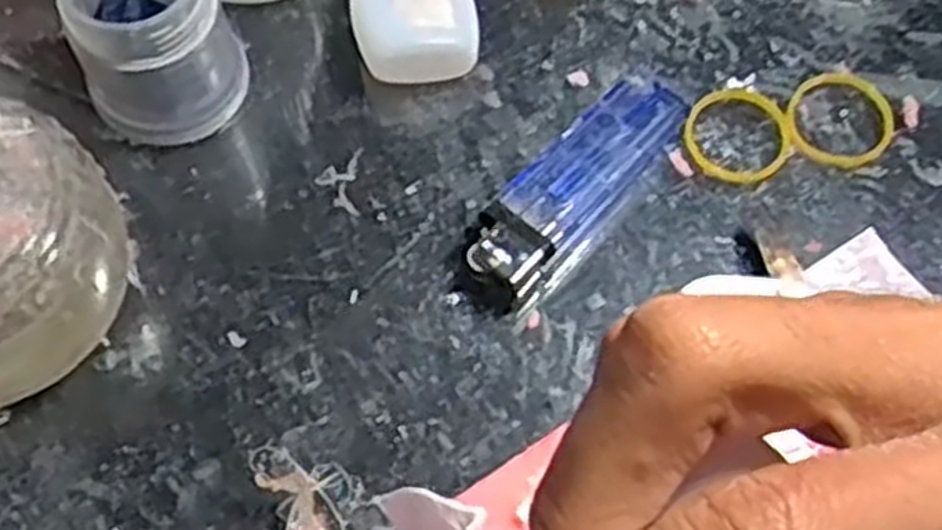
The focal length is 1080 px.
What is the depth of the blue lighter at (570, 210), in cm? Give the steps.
Opposite edges: (667, 87), (473, 305)
Actual size ≈ 8.3 cm
Size in pixels = sqrt((667 - 473)^2 + (305 - 87)^2) = 292 px
Depth = focal length * actual size / size in pixels = 1080 * 8.3 / 292 = 30.7 cm
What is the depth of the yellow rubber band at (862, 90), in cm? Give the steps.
Opposite edges: (785, 116), (896, 116)
Actual size ≈ 3.4 cm
Size in pixels = 896 - 785 = 111 px
Depth = focal length * actual size / size in pixels = 1080 * 3.4 / 111 = 33.1 cm
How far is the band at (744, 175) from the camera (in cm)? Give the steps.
Opposite edges: (681, 140), (792, 140)
Actual size ≈ 3.3 cm
Size in pixels = 792 - 681 = 111 px
Depth = focal length * actual size / size in pixels = 1080 * 3.3 / 111 = 32.1 cm
